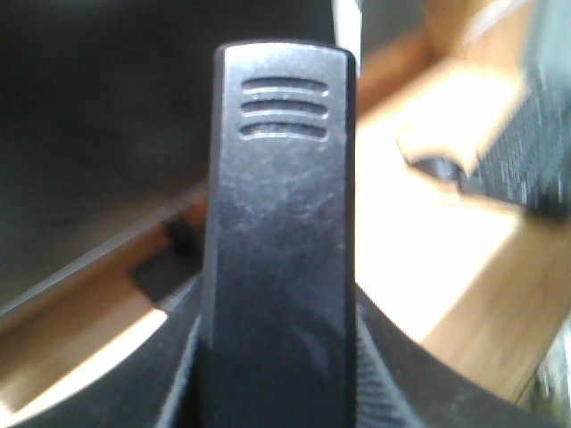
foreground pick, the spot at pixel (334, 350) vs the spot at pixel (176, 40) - the spot at pixel (334, 350)
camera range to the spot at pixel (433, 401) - 64mm
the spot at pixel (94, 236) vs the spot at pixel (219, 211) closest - the spot at pixel (219, 211)
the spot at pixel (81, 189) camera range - 412mm
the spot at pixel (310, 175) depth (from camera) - 87mm
